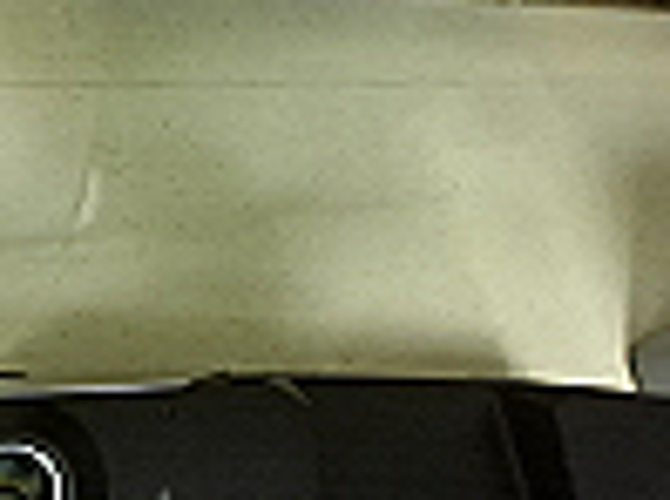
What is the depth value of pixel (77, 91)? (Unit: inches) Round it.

Roughly 27 inches.

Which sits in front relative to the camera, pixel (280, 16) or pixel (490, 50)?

Pixel (280, 16).

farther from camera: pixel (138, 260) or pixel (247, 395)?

Pixel (138, 260).

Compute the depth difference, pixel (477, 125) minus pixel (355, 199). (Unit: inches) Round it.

Roughly 5 inches.

